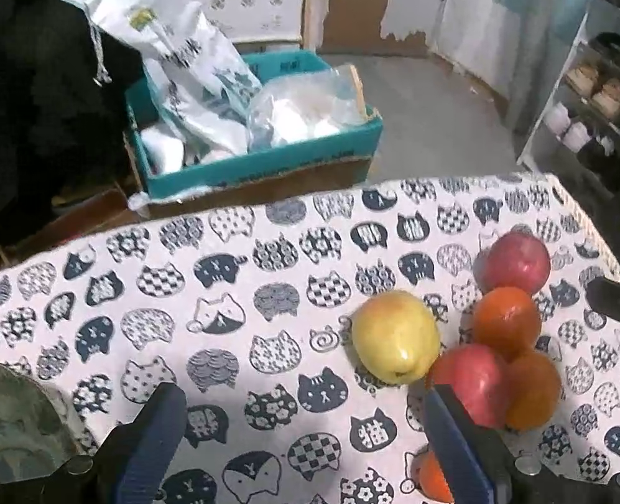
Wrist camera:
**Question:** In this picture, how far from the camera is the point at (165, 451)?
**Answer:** I'd say 9.1 cm.

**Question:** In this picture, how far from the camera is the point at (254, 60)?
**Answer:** I'd say 63.0 cm.

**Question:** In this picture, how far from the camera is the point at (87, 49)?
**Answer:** I'd say 39.8 cm.

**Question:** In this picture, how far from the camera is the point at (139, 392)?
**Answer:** I'd say 24.2 cm.

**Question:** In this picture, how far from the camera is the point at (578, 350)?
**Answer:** I'd say 32.6 cm.

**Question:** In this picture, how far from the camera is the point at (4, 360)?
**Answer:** I'd say 25.5 cm.

